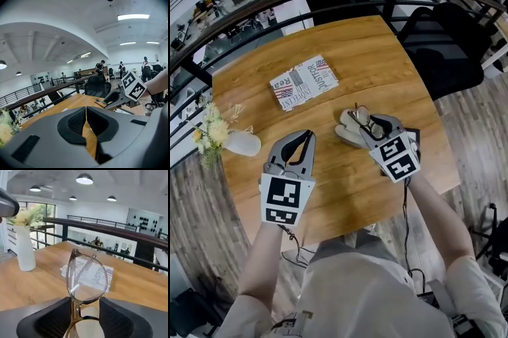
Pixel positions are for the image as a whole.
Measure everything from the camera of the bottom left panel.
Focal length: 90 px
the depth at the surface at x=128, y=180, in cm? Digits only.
392.7

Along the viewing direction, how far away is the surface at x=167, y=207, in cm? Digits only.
405.2

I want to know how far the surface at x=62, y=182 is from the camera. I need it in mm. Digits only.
4703

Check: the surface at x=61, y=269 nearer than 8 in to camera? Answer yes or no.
No

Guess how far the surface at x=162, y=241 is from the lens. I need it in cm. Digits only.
60.8

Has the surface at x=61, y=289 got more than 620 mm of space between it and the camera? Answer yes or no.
No

